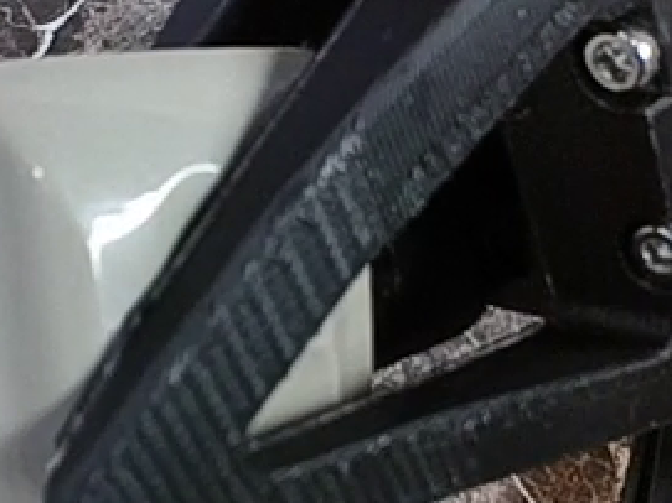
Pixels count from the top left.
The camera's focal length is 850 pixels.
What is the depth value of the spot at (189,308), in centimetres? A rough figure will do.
6 centimetres.

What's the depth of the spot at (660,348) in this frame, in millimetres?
The depth is 87 millimetres.

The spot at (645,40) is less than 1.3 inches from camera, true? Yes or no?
No.

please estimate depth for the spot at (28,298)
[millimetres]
It's 63 millimetres away.

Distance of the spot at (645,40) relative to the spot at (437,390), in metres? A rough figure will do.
Straight line: 0.04 metres.

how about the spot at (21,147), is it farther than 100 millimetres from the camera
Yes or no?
No.

